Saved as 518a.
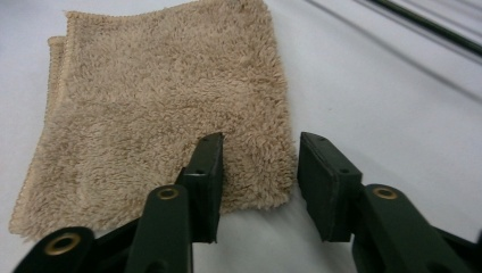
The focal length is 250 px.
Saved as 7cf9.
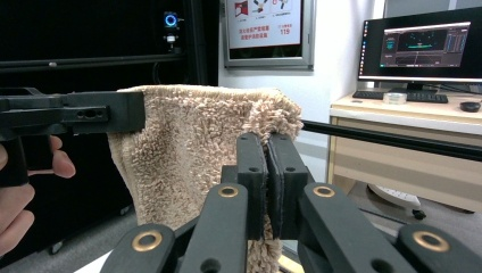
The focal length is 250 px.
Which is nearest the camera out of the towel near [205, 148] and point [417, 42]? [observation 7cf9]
the towel near [205, 148]
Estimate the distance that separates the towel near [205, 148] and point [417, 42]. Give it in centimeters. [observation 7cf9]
160.4 centimeters
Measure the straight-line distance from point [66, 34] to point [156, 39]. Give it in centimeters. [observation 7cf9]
45.2 centimeters
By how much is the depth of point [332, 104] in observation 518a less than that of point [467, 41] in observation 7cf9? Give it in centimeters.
105.4 centimeters
